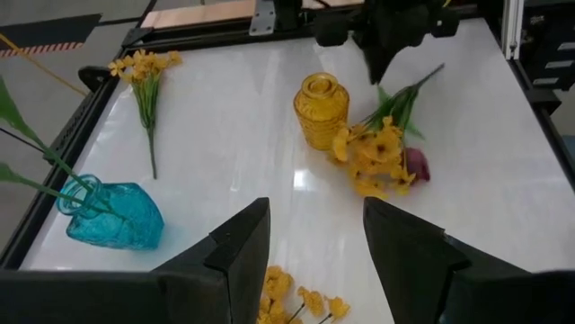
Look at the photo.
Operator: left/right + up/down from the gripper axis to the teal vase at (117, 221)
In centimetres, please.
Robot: The in-plane displacement from the gripper axis to the teal vase at (117, 221) amounts to 20.2 centimeters left and 11.3 centimeters down.
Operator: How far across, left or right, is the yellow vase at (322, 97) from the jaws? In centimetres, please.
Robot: Looks like 2.8 centimeters right.
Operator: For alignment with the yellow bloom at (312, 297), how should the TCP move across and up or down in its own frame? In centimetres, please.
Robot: It's 1.3 centimeters right and 18.1 centimeters down in the gripper's frame.
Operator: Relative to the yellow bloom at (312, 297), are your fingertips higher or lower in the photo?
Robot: In the photo, the fingertips appear higher than the yellow bloom at (312, 297).
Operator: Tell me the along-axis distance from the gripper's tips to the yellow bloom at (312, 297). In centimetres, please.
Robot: Something like 14.5 centimeters.
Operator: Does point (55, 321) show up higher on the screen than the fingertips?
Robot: No.
